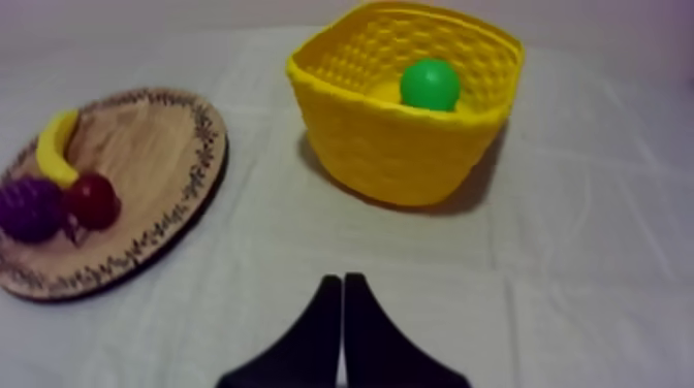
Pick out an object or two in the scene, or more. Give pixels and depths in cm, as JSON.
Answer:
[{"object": "pear", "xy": [429, 86], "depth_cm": 37.0}]

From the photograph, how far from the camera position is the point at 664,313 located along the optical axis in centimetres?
26.8

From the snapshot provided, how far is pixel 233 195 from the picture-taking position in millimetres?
344

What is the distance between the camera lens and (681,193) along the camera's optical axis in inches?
14.56

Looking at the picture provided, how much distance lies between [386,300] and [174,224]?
0.179 meters

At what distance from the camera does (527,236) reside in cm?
32.5

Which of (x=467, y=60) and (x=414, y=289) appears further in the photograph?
(x=467, y=60)

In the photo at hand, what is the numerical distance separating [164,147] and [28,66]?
0.501m

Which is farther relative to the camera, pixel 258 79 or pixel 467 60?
pixel 258 79

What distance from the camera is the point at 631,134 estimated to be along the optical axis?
439 millimetres

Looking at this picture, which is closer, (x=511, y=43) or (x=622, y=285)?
(x=622, y=285)

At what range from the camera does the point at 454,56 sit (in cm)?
42.4

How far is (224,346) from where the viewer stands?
24.7cm

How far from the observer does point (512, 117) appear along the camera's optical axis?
445 millimetres

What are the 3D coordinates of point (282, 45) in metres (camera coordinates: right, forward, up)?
(-0.111, 0.547, 0.218)

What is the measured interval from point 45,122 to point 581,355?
65.6 centimetres

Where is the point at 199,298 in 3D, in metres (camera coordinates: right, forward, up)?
(-0.116, 0.271, -0.075)

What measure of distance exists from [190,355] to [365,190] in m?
0.189
